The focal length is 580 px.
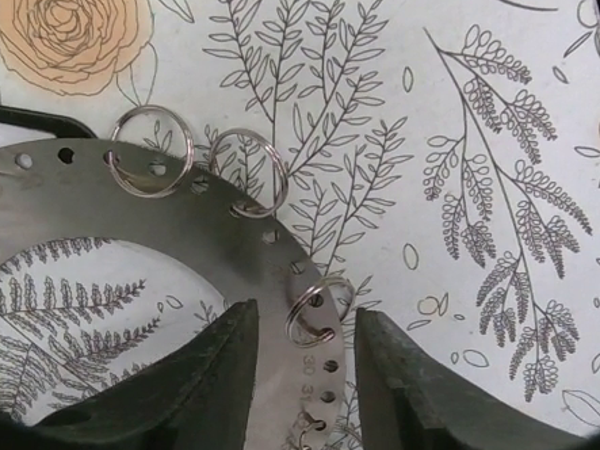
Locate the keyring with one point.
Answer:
(114, 174)

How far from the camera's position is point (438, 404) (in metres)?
0.084

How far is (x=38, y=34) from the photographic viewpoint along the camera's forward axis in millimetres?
142

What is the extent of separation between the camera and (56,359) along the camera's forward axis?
178mm

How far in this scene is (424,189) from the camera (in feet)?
0.499

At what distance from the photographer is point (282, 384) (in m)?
0.176

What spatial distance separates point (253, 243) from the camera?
0.521ft

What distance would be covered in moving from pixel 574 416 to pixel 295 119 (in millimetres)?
126

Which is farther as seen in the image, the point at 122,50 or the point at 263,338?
the point at 263,338

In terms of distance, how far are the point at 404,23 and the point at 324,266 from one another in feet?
0.215

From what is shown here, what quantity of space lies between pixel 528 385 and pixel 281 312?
0.079m

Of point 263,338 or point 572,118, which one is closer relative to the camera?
point 572,118

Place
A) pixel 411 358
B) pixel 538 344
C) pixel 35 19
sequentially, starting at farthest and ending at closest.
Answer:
pixel 538 344, pixel 35 19, pixel 411 358

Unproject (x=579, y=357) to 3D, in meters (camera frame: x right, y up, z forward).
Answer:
(0.083, -0.039, 0.169)

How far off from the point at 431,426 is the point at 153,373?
49 millimetres

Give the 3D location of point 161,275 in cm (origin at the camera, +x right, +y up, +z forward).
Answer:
(-3.9, -1.5, 16.5)

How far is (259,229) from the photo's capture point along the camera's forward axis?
6.19 inches

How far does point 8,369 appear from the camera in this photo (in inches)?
7.07
